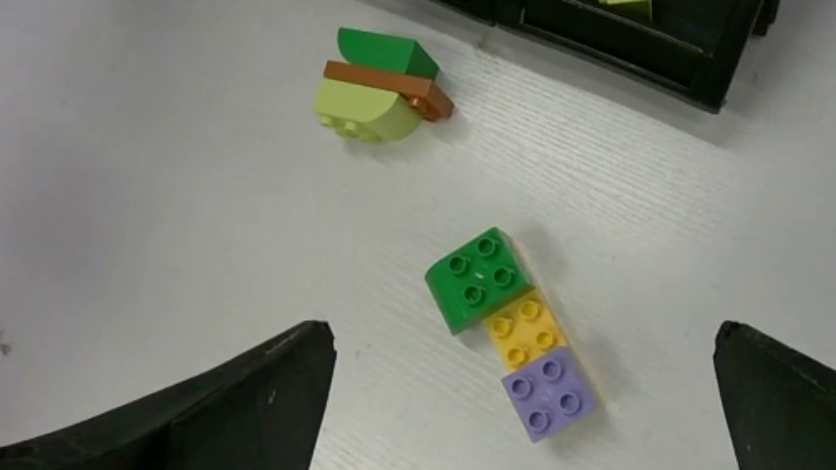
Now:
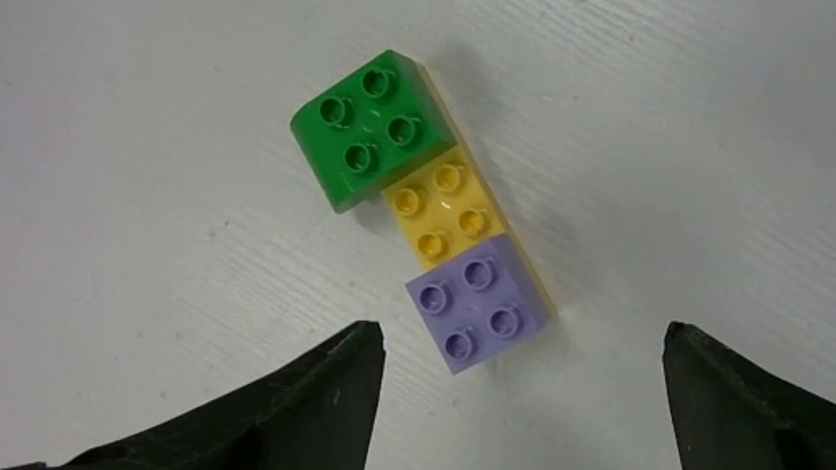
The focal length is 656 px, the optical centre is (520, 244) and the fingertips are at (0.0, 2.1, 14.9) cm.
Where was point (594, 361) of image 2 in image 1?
[633, 441]
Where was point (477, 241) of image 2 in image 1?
[549, 351]
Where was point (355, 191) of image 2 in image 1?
[467, 317]
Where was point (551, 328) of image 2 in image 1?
[601, 415]
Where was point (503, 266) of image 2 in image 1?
[568, 365]
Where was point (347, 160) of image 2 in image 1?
[465, 295]
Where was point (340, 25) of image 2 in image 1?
[458, 212]
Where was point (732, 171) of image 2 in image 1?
[722, 304]
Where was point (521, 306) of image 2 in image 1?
[580, 392]
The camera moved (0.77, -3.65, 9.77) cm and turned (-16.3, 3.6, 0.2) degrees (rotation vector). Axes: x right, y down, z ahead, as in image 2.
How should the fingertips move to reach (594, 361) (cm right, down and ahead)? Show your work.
In image 1: (633, 441)
Lens distortion: small
Without the rotation = (633, 441) rotated by (16.3, -3.6, -0.2) degrees = (587, 248)
Parallax in y = 248 - 361 = -113 px
Pixels from centre = 248 - 244 = 4 px
Depth = (focal length * move down - pixels from centre * move ahead) / parallax = (656 * (-3.65) - 4 * 9.77) / (-113) = (-2394.4 - 39.08) / (-113) = -2433.48 / (-113) = 21.5 cm
Right of the camera = (x - centre x) * depth / focal length = (594 - 520) * 21.5 / 656 = 2.4 cm
Down from the camera = (y - centre y) * depth / focal length = (361 - 244) * 21.5 / 656 = 3.8 cm
From the fingertips = (right, down, depth) - fingertips = (2.4, 3.8, 21.5) - (0.0, 2.1, 14.9) = (2.4, 1.7, 6.6) cm
Between the fingers? no
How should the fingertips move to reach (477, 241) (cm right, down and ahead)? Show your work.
In image 1: (549, 351)
Lens distortion: small
Without the rotation = (549, 351) rotated by (16.3, -3.6, -0.2) degrees = (507, 163)
Parallax in y = 163 - 241 = -78 px
Pixels from centre = 163 - 244 = -81 px
Depth = (focal length * move down - pixels from centre * move ahead) / parallax = (656 * (-3.65) - (-81) * 9.77) / (-78) = (-2394.4 - (-791.37)) / (-78) = -1603.03 / (-78) = 20.6 cm
Right of the camera = (x - centre x) * depth / focal length = (477 - 520) * 20.6 / 656 = -1.4 cm
Down from the camera = (y - centre y) * depth / focal length = (241 - 244) * 20.6 / 656 = -0.1 cm
From the fingertips = (right, down, depth) - fingertips = (-1.4, -0.1, 20.6) - (0.0, 2.1, 14.9) = (-1.4, -2.2, 5.7) cm
Between the fingers? no
